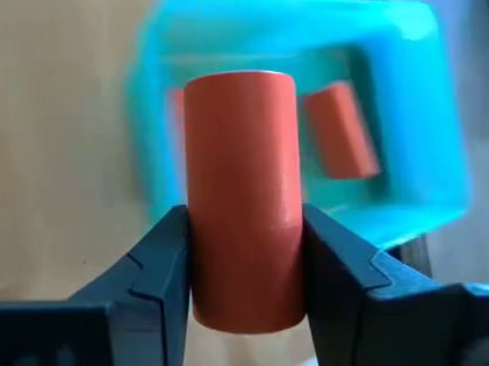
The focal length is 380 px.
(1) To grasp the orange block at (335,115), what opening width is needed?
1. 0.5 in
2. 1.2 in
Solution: 2
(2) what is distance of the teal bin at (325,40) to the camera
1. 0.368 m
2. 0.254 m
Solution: 2
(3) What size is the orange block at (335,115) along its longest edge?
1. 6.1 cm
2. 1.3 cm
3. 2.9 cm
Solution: 1
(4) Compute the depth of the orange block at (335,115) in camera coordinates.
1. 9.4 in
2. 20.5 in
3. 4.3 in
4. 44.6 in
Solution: 1
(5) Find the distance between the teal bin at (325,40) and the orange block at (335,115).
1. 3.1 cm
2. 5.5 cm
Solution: 2
